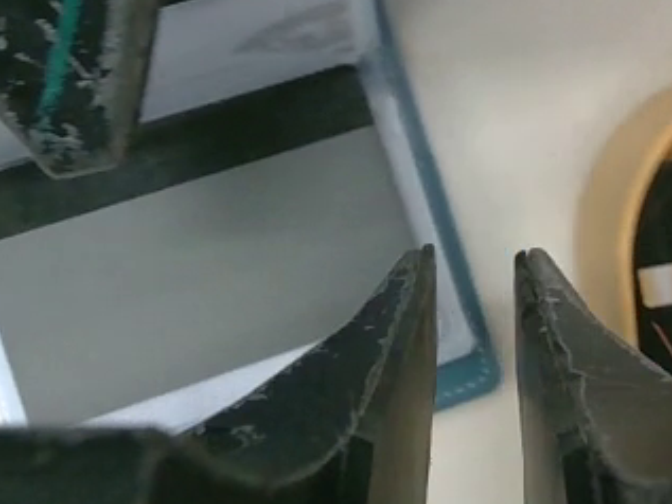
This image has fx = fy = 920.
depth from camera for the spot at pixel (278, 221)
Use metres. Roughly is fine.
0.19

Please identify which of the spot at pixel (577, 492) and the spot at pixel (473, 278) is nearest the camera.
spot at pixel (577, 492)

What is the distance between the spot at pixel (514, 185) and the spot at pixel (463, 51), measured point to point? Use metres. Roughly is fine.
0.03

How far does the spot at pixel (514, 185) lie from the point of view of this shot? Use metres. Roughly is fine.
0.21

